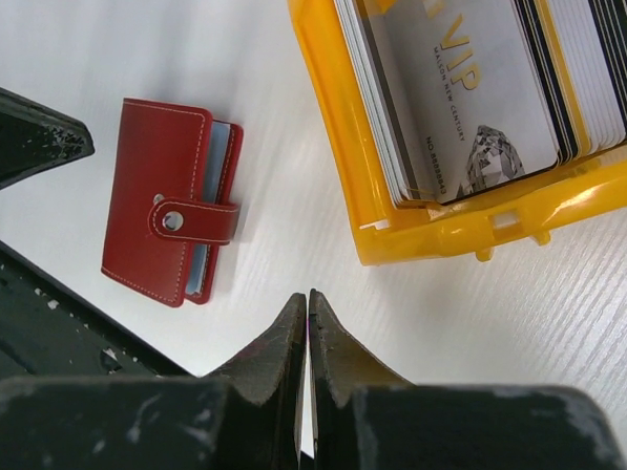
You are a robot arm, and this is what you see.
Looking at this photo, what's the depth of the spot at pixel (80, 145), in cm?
Estimated at 19.1 cm.
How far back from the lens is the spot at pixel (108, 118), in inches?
10.4 in, roughly.
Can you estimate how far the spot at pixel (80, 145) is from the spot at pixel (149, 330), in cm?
Looks like 12.3 cm.
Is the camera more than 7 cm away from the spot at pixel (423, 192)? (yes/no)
Yes.
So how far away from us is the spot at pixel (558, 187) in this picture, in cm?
I'd estimate 9.8 cm.
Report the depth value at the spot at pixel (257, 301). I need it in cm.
It's roughly 22.4 cm from the lens.
